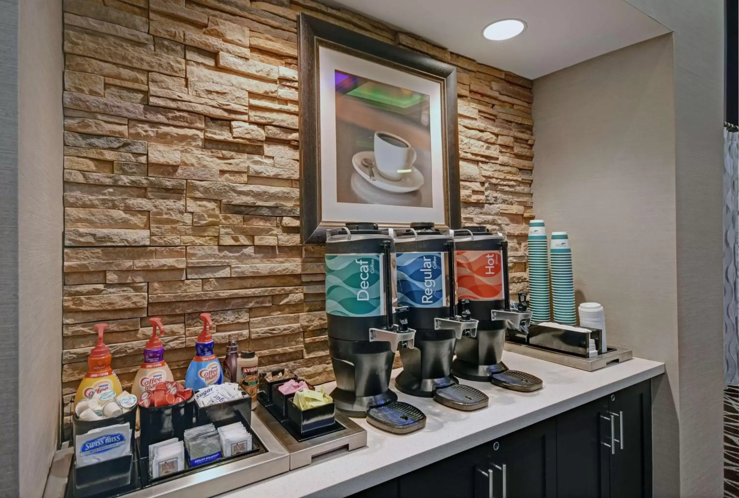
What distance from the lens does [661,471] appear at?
1.71 metres

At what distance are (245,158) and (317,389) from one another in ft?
2.72

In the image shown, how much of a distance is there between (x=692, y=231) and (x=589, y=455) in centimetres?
108

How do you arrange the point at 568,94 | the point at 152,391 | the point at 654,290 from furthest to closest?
the point at 568,94 → the point at 654,290 → the point at 152,391

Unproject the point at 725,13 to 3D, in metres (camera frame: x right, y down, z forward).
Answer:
(2.79, -1.84, 3.14)

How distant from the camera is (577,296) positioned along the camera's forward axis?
2039 mm

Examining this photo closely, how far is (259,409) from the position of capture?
115 centimetres

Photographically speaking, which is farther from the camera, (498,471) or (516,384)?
(516,384)

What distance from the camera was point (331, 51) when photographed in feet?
4.90

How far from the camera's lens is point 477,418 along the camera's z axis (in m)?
1.14

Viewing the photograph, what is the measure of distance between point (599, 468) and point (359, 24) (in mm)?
1893

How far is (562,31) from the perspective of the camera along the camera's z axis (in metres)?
1.72

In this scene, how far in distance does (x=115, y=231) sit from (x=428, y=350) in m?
1.00

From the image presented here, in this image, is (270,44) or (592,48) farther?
(592,48)

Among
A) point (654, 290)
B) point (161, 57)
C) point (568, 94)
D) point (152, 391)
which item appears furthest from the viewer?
point (568, 94)

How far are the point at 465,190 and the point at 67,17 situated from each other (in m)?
1.57

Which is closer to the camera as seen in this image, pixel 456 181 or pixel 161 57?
pixel 161 57

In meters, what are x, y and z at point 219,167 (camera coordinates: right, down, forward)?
(-0.48, -0.26, 1.28)

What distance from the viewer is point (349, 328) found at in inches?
45.9

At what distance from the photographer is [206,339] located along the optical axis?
110 cm

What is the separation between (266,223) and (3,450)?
88 centimetres

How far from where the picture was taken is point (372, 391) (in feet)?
3.92

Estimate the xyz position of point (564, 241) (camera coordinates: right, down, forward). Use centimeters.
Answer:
(93, -3, 191)
